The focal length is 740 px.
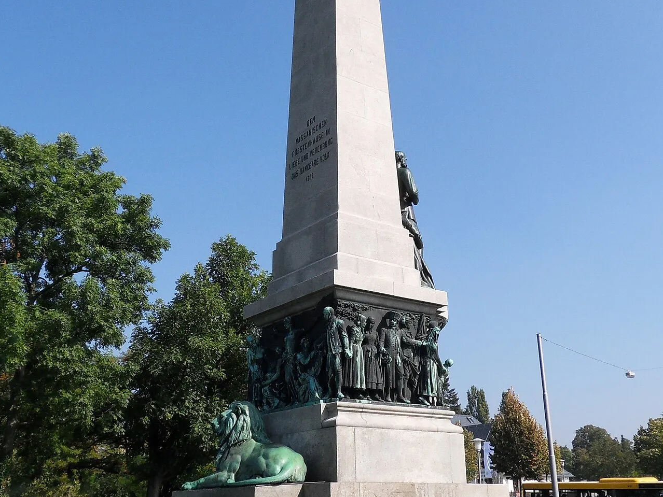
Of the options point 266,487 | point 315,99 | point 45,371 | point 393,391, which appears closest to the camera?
point 266,487

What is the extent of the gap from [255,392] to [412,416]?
3268 mm

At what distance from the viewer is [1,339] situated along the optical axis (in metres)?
25.3

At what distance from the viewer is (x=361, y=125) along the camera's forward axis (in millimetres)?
15074

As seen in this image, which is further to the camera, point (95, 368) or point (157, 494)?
point (157, 494)

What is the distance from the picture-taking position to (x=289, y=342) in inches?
530

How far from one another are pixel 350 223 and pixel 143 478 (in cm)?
2570

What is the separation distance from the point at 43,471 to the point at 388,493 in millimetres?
24782

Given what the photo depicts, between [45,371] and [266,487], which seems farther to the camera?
[45,371]

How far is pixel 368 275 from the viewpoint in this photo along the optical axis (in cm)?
1339

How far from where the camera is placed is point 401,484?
37.1 ft

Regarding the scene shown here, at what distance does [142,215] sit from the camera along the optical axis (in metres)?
33.0

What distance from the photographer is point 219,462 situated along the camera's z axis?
1227 centimetres

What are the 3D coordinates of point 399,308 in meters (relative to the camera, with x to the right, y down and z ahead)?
(1.27, 1.12, 13.70)

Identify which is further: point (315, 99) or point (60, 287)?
point (60, 287)

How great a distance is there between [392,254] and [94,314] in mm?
16984

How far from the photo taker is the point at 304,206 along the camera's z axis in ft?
49.2

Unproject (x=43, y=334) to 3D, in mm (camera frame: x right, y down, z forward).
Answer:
(-10434, 3130, 26631)

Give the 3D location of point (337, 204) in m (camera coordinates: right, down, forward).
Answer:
(0.11, -0.83, 14.06)

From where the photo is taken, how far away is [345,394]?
12327 millimetres

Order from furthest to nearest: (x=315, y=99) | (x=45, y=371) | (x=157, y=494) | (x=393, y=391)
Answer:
(x=157, y=494)
(x=45, y=371)
(x=315, y=99)
(x=393, y=391)

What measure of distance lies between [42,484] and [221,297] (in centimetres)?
1098

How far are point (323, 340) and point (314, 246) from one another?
86.6 inches
